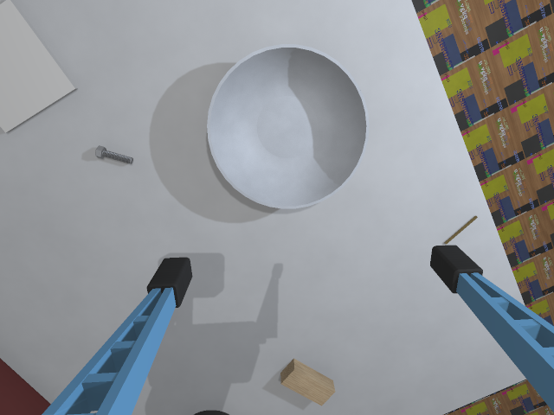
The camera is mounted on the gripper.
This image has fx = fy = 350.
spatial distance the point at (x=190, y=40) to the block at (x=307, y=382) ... 47.0 cm
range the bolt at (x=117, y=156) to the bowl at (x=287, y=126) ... 19.6 cm
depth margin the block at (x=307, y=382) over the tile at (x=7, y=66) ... 12.7 cm
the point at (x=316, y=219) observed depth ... 43.8 cm
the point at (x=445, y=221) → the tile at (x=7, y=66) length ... 52.9 cm
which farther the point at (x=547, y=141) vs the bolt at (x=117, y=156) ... the point at (x=547, y=141)
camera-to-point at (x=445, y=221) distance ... 44.1 cm
